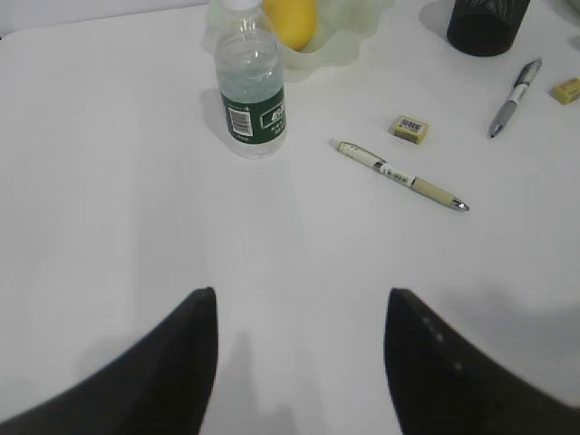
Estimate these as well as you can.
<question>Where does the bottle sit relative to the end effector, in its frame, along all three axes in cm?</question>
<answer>Left: 3.9 centimeters, then up: 4.8 centimeters, then forward: 28.4 centimeters</answer>
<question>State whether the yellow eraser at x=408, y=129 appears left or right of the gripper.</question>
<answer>Right</answer>
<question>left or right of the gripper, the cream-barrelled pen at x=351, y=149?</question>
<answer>Right</answer>
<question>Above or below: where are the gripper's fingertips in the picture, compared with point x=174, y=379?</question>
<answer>Above</answer>
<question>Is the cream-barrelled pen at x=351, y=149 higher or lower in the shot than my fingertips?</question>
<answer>Higher</answer>
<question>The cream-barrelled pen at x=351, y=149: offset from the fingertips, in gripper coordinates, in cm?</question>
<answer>Right: 5.6 centimeters, then down: 3.7 centimeters, then forward: 33.8 centimeters</answer>
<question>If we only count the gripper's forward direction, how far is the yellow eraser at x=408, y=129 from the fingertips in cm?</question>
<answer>35.3 centimeters</answer>
